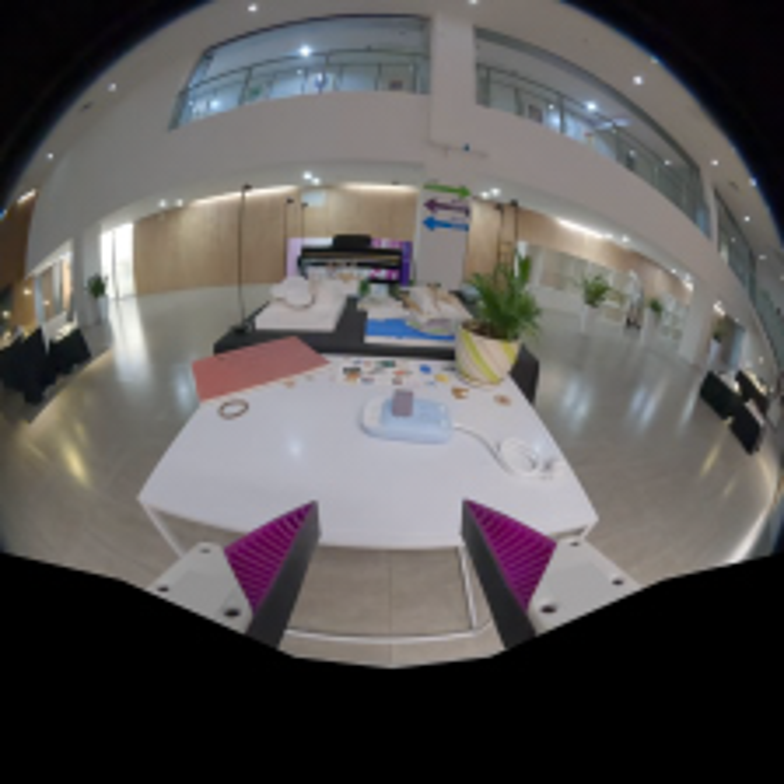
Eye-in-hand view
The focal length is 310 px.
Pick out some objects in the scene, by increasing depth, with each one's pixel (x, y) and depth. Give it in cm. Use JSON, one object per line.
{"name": "light blue power strip", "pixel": [428, 421], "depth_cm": 60.3}
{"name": "potted green plant", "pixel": [488, 344], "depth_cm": 72.6}
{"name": "red folder", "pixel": [222, 376], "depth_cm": 73.7}
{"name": "potted green plant", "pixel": [596, 288], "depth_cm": 421.8}

